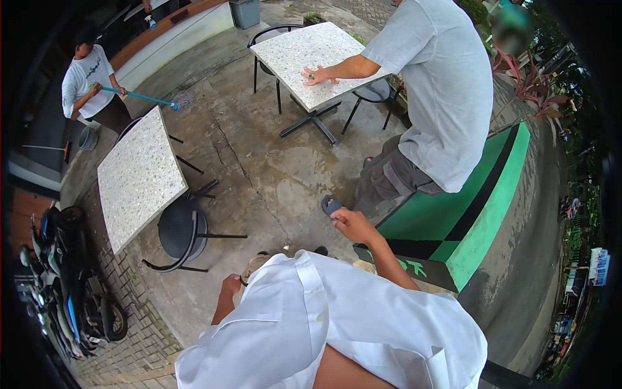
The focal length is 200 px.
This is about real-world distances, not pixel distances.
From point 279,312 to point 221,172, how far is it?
1.501 metres

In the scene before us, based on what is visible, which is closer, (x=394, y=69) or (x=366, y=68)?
(x=394, y=69)

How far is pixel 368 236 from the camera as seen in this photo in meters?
0.494

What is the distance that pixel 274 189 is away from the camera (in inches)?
60.30

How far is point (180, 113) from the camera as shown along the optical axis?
150.5 centimetres

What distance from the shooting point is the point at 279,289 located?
0.330 metres

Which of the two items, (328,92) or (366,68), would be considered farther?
(328,92)

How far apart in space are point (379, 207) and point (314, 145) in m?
0.737

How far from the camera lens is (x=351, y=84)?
33.50 inches

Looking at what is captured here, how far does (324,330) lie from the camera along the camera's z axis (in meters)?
0.211

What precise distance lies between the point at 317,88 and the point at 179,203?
1.002 meters

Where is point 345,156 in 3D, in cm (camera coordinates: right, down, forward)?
(28.8, -40.3, 162.9)

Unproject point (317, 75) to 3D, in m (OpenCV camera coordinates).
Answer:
(0.028, -0.575, 0.754)

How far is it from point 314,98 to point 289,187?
2.699ft

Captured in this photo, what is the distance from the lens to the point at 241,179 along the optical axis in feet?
5.036

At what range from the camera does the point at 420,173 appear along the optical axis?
2.090ft

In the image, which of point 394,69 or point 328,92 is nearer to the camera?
point 394,69

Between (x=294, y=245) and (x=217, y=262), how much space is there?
64.9 centimetres

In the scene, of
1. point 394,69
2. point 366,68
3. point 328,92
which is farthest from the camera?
point 328,92

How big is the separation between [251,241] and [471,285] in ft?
9.947

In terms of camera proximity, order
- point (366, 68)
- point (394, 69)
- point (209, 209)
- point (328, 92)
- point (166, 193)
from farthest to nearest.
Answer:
1. point (209, 209)
2. point (328, 92)
3. point (166, 193)
4. point (366, 68)
5. point (394, 69)

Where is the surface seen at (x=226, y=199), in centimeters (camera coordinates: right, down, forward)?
(-67.1, -3.6, 147.8)

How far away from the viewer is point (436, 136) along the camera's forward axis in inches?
20.33
